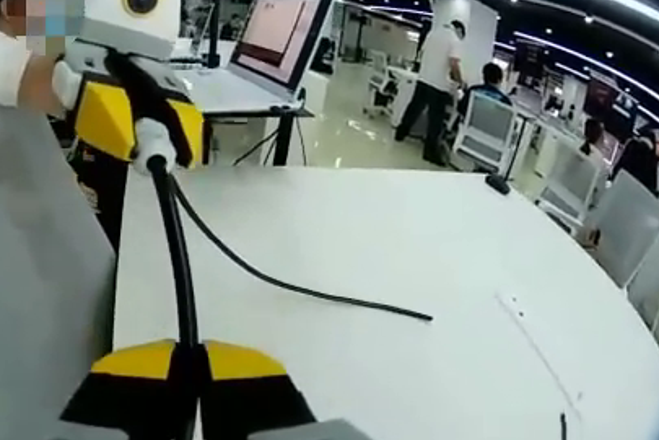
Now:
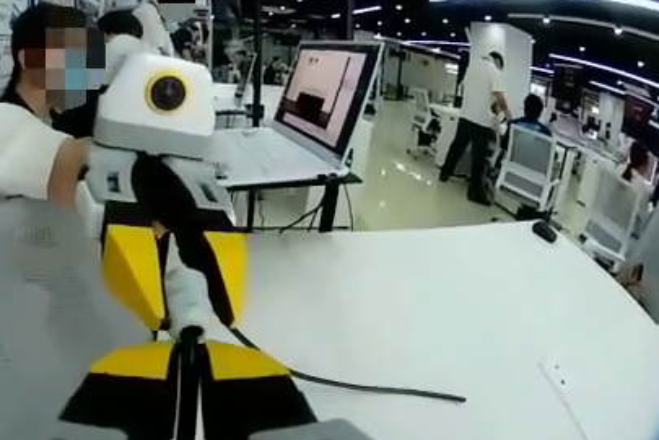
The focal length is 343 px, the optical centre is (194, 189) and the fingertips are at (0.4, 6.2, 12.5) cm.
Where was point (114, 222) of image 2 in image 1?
[92, 81]
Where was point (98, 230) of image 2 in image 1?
[74, 96]
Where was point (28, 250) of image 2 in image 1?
[1, 153]
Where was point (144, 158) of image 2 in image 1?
[114, 54]
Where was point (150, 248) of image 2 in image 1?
[123, 101]
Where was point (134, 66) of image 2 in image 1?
out of view
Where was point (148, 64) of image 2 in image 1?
out of view
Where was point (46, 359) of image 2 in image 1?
[17, 254]
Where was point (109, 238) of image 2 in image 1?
[87, 92]
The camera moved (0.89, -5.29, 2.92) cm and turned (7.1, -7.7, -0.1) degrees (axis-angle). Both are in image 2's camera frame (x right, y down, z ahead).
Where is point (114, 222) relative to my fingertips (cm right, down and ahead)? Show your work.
Same point in image 1: (92, 81)
Lens distortion: too large to triangulate
Estimated depth ~ 16.4 cm
Right of the camera = (x - centre x) * depth / focal length = (114 - 194) * 16.4 / 343 = -3.8 cm
Down from the camera = (y - centre y) * depth / focal length = (222 - 189) * 16.4 / 343 = 1.6 cm
Offset = (right, down, depth) - fingertips = (-3.8, 1.6, 16.4) - (0.4, 6.2, 12.5) = (-4.2, -4.6, 3.9) cm
Would closing now pinch that exact spot? no
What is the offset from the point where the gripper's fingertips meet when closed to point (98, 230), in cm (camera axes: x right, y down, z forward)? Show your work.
Same point in image 1: (74, 96)
Lens distortion: too large to triangulate
Estimated depth ~ 17.2 cm
Right of the camera ~ -5.0 cm
Down from the camera ~ 2.1 cm
Offset = (right, down, depth) - fingertips = (-5.0, 2.1, 17.2) - (0.4, 6.2, 12.5) = (-5.4, -4.1, 4.7) cm
Would closing now pinch that exact spot? no
